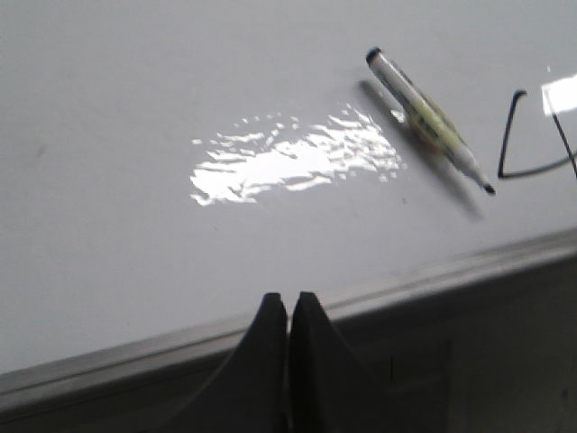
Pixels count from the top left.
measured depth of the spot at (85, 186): 28 cm
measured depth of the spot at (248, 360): 8 cm
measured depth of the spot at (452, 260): 29 cm
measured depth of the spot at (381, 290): 28 cm
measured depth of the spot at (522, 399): 44 cm
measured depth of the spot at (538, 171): 33 cm
